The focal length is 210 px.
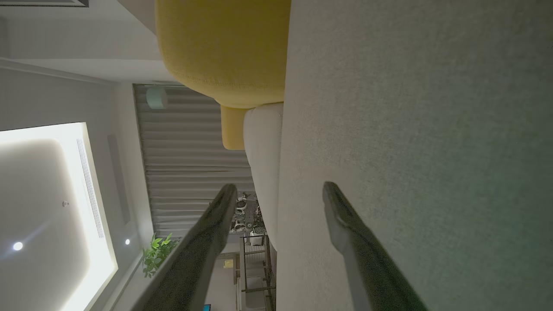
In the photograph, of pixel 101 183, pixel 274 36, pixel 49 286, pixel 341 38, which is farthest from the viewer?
pixel 101 183

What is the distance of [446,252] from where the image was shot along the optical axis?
10.7cm

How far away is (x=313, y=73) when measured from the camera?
0.244 meters

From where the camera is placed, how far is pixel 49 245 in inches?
87.90

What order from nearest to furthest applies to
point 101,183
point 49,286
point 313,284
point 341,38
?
point 341,38
point 313,284
point 49,286
point 101,183

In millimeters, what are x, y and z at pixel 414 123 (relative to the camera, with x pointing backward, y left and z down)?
(-121, -79, -28)

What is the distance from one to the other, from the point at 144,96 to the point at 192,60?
3.656 meters

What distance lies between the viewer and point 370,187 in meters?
0.158

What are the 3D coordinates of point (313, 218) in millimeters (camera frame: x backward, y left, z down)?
(-252, -44, 54)

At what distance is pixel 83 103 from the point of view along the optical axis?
2684 millimetres

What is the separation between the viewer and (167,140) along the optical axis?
367.6 cm

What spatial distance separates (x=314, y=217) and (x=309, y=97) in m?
0.143

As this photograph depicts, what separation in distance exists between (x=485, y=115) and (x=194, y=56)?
0.577m

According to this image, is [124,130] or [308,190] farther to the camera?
[124,130]

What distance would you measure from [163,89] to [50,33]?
62.64 inches

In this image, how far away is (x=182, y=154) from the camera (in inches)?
148.87

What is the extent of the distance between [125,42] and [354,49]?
207.3 cm

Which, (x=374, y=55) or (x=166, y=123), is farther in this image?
(x=166, y=123)

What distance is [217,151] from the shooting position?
12.674 ft

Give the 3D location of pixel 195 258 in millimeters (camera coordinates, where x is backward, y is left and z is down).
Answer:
(-70, 27, 28)

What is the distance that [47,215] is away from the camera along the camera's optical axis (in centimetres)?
221.8

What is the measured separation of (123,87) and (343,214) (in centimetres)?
430.1

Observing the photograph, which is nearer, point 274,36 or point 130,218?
point 274,36
